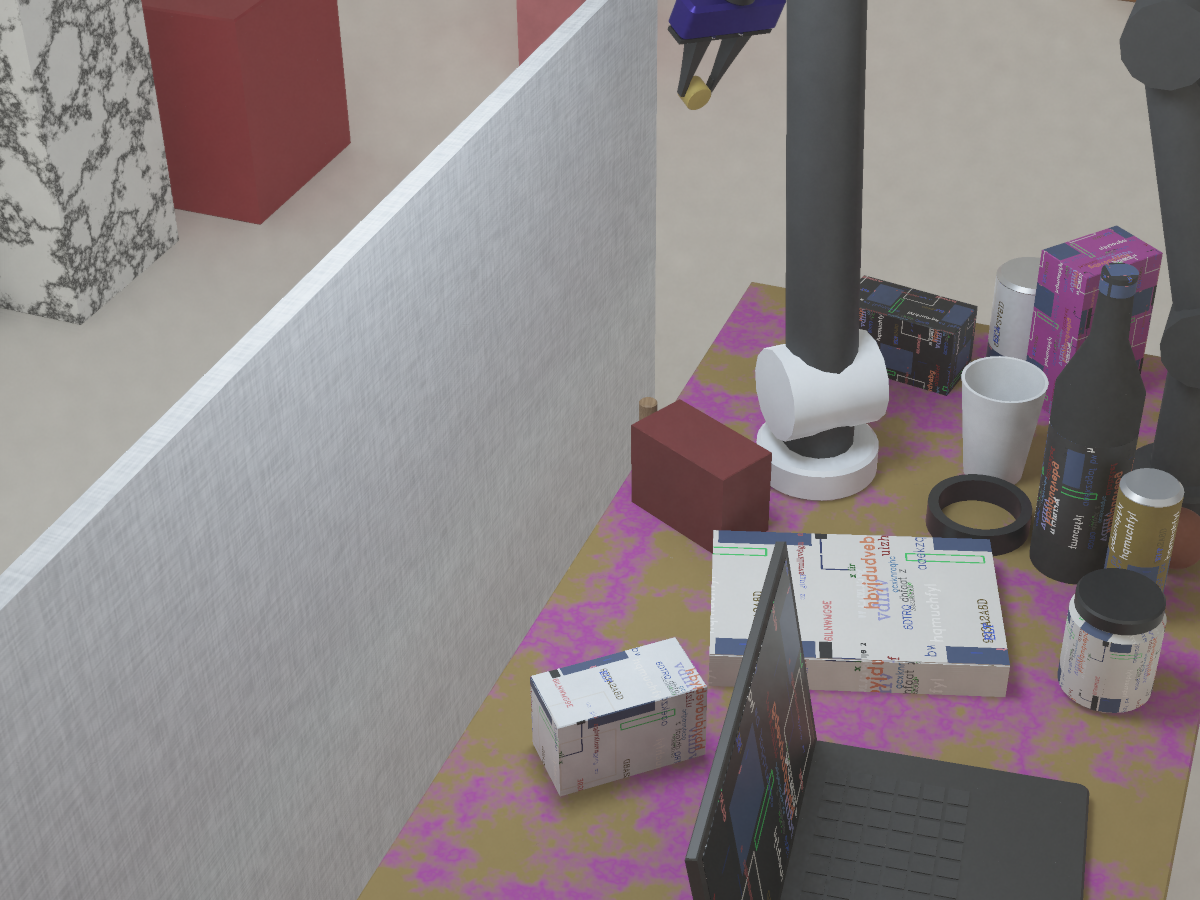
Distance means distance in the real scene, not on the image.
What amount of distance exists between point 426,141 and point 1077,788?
2738 mm

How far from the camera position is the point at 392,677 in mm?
1703

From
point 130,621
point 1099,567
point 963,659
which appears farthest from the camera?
point 1099,567

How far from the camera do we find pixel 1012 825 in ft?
4.75

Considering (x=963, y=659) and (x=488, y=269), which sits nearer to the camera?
(x=963, y=659)

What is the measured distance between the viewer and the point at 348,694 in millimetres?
1619

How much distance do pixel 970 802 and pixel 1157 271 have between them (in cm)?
64.8

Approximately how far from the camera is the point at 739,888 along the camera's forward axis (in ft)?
4.16

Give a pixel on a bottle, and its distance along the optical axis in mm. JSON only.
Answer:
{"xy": [1090, 438], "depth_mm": 1611}

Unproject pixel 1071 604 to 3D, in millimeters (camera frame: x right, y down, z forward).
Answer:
(386, 126, 1552)

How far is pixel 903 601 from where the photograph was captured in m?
1.63

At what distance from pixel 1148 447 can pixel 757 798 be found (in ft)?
2.26

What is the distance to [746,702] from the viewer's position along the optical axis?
1291mm

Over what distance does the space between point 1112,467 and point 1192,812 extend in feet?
3.04

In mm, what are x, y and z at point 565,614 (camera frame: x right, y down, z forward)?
(-30, 145, 1675)

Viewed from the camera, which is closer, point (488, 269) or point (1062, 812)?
point (1062, 812)

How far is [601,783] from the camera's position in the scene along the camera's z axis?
1.50 meters

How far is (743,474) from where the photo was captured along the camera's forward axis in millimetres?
1701
